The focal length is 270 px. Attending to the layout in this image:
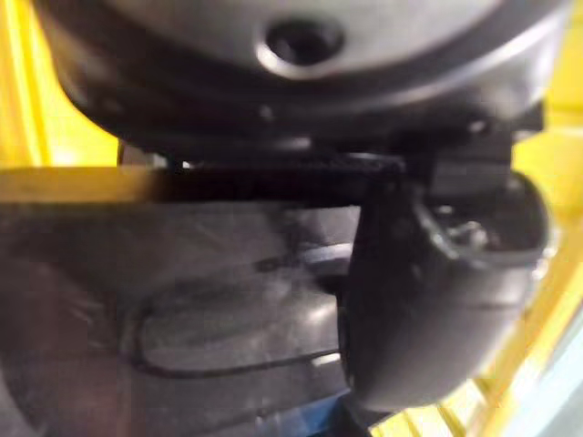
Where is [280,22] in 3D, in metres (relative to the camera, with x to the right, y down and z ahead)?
(-0.003, -0.030, 0.038)

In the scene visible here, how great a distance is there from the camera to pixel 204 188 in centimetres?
7.8

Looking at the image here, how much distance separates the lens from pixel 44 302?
7.1 cm

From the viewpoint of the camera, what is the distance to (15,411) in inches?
3.09

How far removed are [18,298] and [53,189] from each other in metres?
0.029

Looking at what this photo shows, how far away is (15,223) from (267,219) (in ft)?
0.193

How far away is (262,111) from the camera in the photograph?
0.047m

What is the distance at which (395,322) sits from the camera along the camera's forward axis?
0.060 metres

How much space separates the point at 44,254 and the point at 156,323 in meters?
0.033

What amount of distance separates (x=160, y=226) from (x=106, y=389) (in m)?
0.057

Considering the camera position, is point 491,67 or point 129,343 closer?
point 491,67

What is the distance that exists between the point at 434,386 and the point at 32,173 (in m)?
0.118

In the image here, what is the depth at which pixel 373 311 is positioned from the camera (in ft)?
0.212

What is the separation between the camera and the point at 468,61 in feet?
0.130

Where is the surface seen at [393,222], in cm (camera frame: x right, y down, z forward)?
(1.8, -0.2, 5.4)

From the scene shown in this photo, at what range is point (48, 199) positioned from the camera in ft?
0.210

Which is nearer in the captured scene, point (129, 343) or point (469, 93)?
point (469, 93)

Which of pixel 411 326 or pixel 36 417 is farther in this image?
pixel 36 417

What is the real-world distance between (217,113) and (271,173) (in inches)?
1.31

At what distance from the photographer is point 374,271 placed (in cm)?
6.1

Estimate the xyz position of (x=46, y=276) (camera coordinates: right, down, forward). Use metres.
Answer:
(-0.066, 0.011, 0.069)
